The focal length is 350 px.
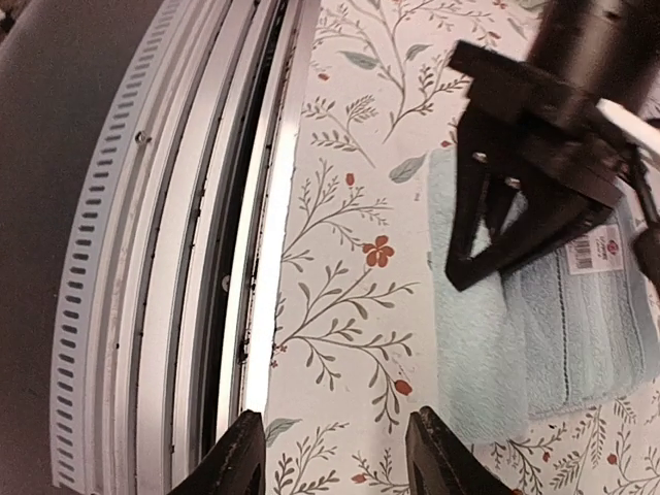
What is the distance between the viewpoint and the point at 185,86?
0.249 m

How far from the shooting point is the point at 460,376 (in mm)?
143

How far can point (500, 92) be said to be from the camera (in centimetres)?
10.1

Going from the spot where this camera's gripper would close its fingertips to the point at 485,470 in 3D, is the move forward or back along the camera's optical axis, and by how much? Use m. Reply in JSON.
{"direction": "back", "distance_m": 0.035}

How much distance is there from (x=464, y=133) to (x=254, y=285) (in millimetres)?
156

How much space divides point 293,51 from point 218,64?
0.206 feet

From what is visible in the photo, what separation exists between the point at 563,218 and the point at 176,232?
0.216 metres

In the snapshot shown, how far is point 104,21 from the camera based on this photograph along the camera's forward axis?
294 mm

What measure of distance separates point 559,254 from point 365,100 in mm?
165

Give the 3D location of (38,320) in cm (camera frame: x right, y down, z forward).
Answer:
(-23.2, 6.0, 20.7)

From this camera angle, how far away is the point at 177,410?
0.616 feet

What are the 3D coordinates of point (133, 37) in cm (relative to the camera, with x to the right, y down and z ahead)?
(-20.1, -21.0, 27.5)

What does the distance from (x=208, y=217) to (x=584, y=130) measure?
206 millimetres

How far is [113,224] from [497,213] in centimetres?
24.8

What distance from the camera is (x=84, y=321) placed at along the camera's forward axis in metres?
0.204

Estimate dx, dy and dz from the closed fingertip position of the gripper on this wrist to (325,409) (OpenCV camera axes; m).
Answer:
(-0.005, 0.041, 0.091)

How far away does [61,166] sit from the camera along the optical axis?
24.1 cm

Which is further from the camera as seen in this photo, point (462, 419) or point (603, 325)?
point (603, 325)

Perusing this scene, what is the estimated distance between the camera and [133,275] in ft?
0.694

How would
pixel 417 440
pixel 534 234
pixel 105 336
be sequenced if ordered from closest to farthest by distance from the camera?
1. pixel 417 440
2. pixel 534 234
3. pixel 105 336

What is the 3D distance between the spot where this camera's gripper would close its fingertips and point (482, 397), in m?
0.079

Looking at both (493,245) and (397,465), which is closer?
(493,245)

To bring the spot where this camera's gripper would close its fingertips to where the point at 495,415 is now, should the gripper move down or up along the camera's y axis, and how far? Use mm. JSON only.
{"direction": "down", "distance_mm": 24}

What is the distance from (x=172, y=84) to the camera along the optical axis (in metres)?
0.248

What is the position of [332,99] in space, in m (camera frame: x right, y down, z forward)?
(0.001, -0.103, 0.234)

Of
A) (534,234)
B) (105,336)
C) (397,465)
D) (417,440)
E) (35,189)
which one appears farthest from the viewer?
(35,189)

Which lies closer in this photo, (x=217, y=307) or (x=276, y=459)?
(x=276, y=459)
